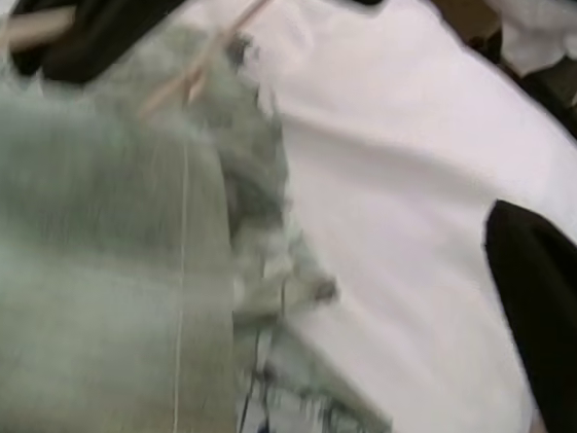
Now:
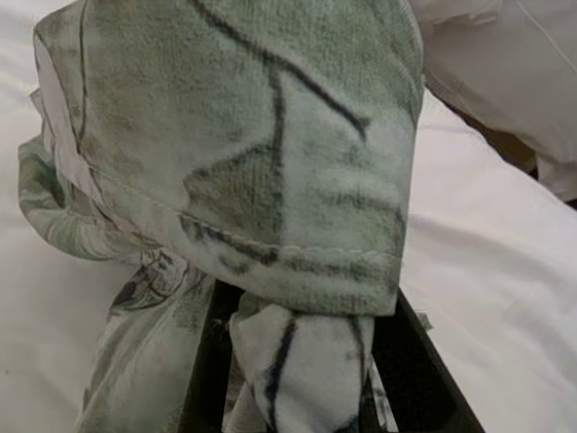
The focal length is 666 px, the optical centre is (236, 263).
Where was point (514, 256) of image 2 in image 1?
[459, 174]
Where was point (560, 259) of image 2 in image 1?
[513, 176]
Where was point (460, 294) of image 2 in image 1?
[388, 227]
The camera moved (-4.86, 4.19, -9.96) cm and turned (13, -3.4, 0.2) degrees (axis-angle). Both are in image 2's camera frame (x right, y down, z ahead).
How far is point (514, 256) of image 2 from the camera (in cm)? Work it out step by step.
In image 1: (459, 174)
Lens distortion: small
With the camera's turn undone = (459, 174) rotated by (-13, 3.4, -0.2) degrees = (503, 325)
Parallax in y = 325 - 256 = 69 px
Pixels from centre = 325 - 263 = 62 px
Depth = (focal length * move down - pixels from centre * move ahead) / parallax = (666 * 4.19 - 62 * (-9.96)) / 69 = (2790.54 - (-617.52)) / 69 = 3408.06 / 69 = 49.4 cm
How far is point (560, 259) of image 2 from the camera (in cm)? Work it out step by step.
In image 1: (513, 176)
Lens distortion: small
With the camera's turn undone = (513, 176) rotated by (-13, 3.4, -0.2) degrees = (559, 326)
Parallax in y = 326 - 259 = 67 px
Pixels from centre = 326 - 263 = 63 px
Depth = (focal length * move down - pixels from centre * move ahead) / parallax = (666 * 4.19 - 63 * (-9.96)) / 67 = (2790.54 - (-627.48)) / 67 = 3418.02 / 67 = 51.0 cm
